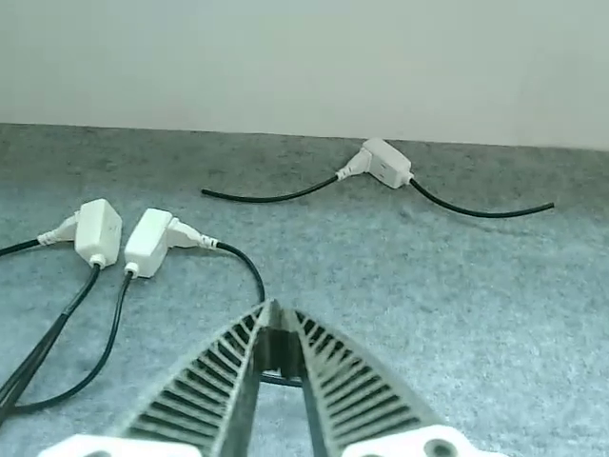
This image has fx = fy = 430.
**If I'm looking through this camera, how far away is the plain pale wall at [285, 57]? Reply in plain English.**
Looking through the camera, the plain pale wall at [285, 57] is about 15.4 in away.

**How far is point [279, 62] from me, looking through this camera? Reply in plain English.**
The estimated depth of point [279, 62] from the camera is 15.5 in.

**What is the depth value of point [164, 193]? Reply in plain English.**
From where the picture was taken, point [164, 193] is about 15.2 in away.

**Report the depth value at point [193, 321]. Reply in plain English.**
The distance between the camera and point [193, 321] comes out to 11.9 in.

